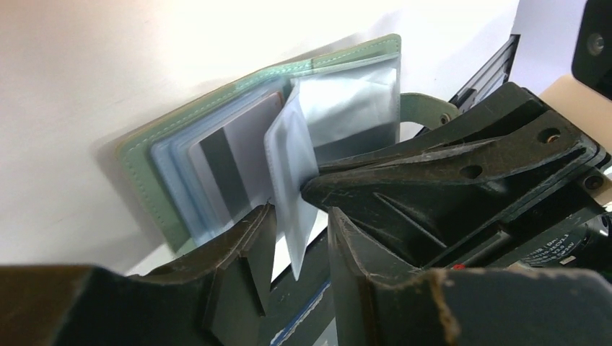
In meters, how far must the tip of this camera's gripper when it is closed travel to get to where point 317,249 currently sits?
0.123

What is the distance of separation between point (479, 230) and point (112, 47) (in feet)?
0.551

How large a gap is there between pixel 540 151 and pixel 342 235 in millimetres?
95

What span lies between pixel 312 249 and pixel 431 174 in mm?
138

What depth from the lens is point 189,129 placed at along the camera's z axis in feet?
0.425

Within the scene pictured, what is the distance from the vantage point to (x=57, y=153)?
0.328 ft

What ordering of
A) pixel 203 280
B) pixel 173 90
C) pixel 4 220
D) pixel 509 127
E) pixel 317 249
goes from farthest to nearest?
pixel 317 249 > pixel 509 127 > pixel 173 90 > pixel 4 220 > pixel 203 280

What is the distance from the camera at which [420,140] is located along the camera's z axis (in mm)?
168

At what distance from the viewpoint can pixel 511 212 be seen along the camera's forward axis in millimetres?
144

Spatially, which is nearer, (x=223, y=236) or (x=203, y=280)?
(x=203, y=280)

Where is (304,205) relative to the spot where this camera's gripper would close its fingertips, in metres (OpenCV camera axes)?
(0.002, -0.001, 0.023)

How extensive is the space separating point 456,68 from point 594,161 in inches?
11.04

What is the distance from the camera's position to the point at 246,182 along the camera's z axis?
16.2 centimetres

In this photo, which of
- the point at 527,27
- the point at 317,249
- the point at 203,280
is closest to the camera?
the point at 203,280

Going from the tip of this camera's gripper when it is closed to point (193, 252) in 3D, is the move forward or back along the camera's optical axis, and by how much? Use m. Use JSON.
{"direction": "back", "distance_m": 0.062}

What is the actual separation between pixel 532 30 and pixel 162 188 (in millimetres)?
637

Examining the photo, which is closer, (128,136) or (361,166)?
(128,136)

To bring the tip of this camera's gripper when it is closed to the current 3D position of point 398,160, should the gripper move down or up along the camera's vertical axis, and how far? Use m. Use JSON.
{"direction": "up", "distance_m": 0.025}

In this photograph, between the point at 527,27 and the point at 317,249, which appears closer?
the point at 317,249

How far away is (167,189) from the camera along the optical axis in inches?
5.15

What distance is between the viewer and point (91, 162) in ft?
0.357

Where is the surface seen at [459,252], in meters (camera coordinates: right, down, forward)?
(0.076, 0.039, 0.158)

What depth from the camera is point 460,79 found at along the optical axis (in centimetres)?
39.5

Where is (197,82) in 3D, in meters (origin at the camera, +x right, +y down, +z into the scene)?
(-0.047, -0.039, 0.129)

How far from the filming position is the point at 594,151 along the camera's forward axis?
0.123m

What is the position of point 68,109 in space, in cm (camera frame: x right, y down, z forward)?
(-7.7, -2.2, 9.8)

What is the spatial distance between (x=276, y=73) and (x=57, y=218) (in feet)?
0.359
